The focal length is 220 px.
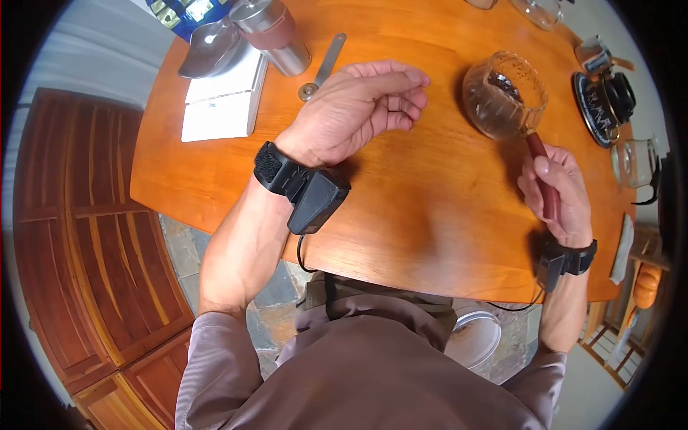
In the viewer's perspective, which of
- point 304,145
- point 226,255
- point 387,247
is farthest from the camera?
point 387,247

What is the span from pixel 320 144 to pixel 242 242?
0.403 ft

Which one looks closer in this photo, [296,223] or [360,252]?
[296,223]

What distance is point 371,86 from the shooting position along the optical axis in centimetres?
15.6

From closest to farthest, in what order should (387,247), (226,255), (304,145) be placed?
(304,145)
(226,255)
(387,247)

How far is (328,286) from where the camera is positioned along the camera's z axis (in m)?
0.450

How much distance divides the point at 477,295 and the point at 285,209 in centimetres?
24.9

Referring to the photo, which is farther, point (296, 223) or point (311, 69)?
point (311, 69)

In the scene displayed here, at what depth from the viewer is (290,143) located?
0.182 meters

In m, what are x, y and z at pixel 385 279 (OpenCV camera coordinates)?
(0.054, 0.082, 0.241)

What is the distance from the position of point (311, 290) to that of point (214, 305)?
0.265 m

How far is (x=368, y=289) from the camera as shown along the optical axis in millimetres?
397

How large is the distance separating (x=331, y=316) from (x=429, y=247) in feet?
0.841

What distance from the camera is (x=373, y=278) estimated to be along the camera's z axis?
0.797 feet

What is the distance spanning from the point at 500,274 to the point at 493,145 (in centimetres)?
15.7

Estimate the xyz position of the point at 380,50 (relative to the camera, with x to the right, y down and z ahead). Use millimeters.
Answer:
(53, -201, 224)

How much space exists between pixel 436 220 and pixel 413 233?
0.029 m

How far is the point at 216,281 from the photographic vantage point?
20.8 centimetres

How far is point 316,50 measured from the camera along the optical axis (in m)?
0.236

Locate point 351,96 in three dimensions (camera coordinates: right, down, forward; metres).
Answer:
(0.010, -0.087, 0.158)

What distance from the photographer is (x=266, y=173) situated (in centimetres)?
18.7

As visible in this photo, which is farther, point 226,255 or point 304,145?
point 226,255

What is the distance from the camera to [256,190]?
19.7cm
